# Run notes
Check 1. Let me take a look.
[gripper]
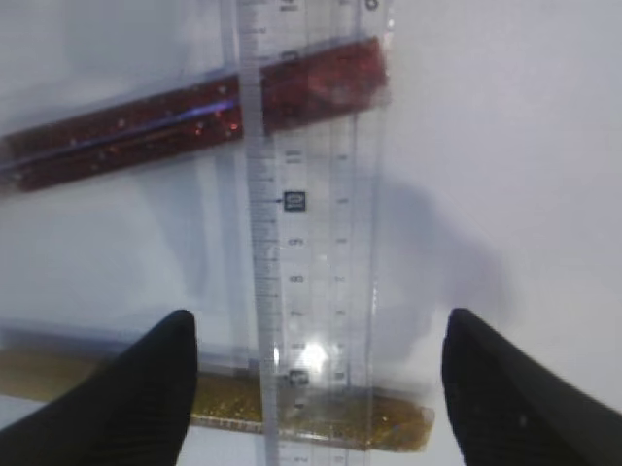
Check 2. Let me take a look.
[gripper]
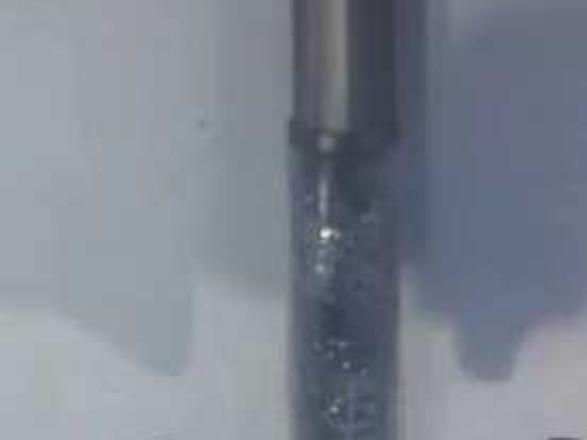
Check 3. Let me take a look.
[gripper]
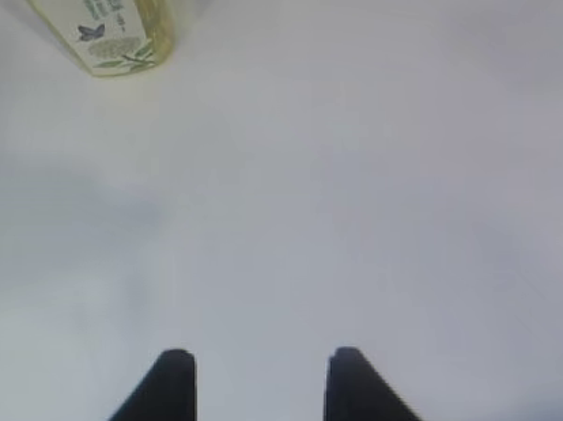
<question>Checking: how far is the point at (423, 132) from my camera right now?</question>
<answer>Roughly 409 mm.</answer>
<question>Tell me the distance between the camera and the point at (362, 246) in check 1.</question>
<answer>Roughly 116 mm from the viewpoint.</answer>
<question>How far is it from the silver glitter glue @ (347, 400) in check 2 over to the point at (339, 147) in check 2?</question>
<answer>approx 36 mm</answer>
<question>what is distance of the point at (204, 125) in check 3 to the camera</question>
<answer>406 mm.</answer>
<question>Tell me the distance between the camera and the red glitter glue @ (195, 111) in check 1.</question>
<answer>About 100 mm.</answer>
